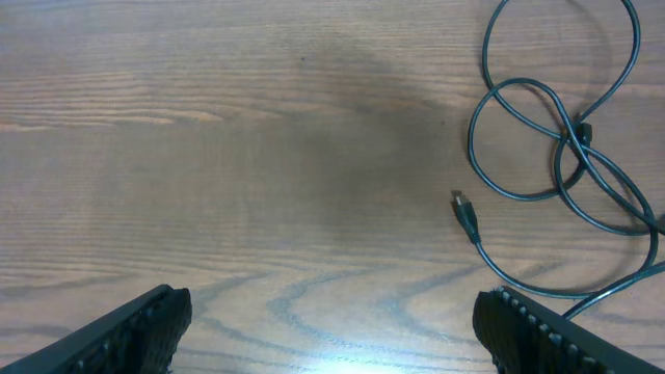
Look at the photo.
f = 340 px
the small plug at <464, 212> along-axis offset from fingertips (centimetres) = 23.3
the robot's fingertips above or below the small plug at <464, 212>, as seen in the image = below
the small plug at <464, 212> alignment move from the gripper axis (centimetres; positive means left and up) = -13.5, -10.5
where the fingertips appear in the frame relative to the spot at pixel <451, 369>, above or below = above
